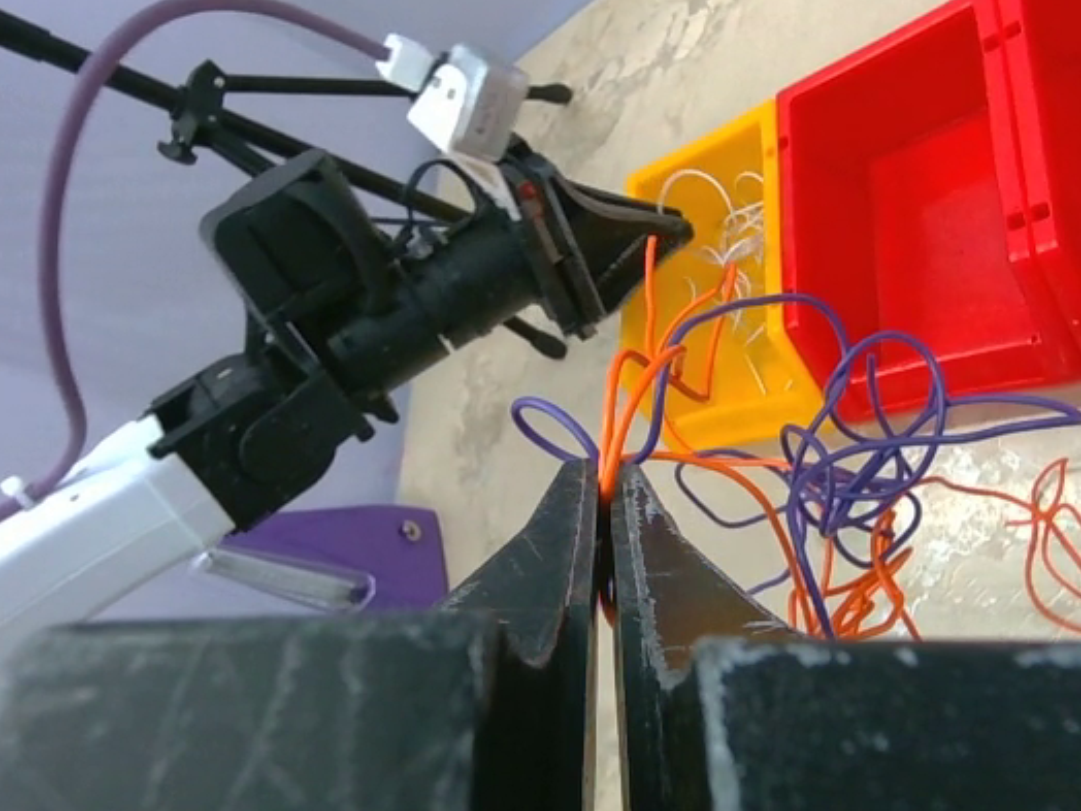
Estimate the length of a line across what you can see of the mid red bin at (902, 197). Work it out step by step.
Actual span ≈ 17.4 cm
Edges: (867, 48), (950, 389)
Span in the image = √((950 − 867)² + (389 − 48)²) = 351 px
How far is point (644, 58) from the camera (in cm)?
68.3
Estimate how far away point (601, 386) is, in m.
0.62
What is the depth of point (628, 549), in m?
0.10
